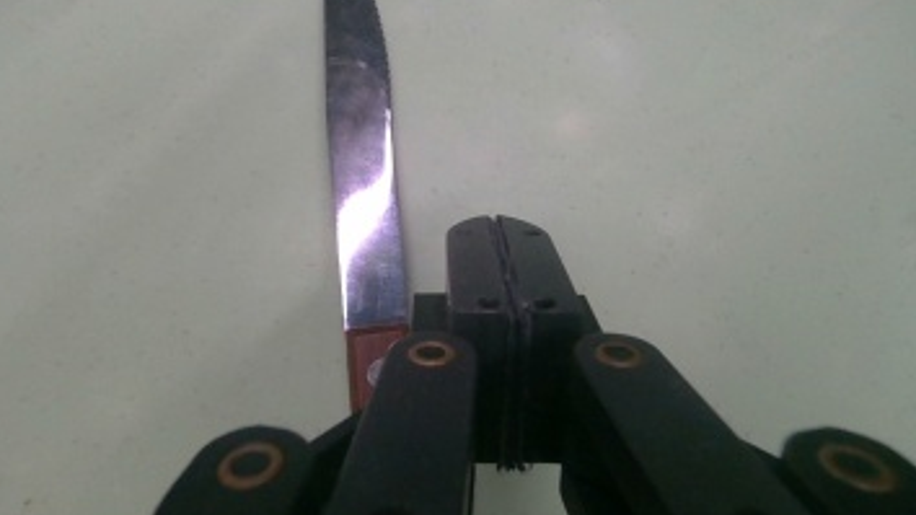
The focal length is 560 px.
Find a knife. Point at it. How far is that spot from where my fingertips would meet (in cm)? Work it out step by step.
Where the fingertips would meet: at (483, 270), depth ≈ 11.4 cm
Knife: at (355, 58), depth ≈ 14.0 cm
Forward = object depth - fingertip depth = 14.0 - 11.4 = 2.6 cm
Right of the fingertips ≈ -2.9 cm
Down from the fingertips ≈ -5.1 cm
Distance = sqrt(forward^2 + right^2 + down^2) = sqrt(2.6^2 + (-2.9)^2 + (-5.1)^2) = 6.4 cm
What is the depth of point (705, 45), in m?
0.151
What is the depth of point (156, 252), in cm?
11.9
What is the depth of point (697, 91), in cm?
14.6
